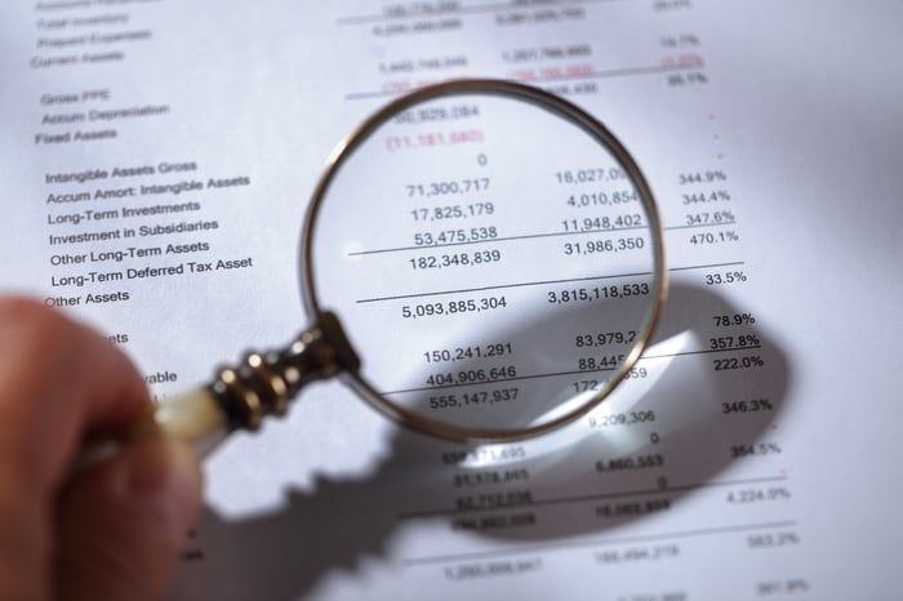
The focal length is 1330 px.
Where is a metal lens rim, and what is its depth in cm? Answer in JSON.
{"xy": [555, 110], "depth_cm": 23.8}
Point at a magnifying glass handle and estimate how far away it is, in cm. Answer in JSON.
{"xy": [241, 392], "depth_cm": 19.6}
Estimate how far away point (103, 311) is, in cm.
23.5
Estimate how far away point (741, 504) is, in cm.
22.4
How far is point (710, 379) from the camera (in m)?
0.234
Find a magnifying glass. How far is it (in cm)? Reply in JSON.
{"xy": [463, 274], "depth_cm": 23.8}
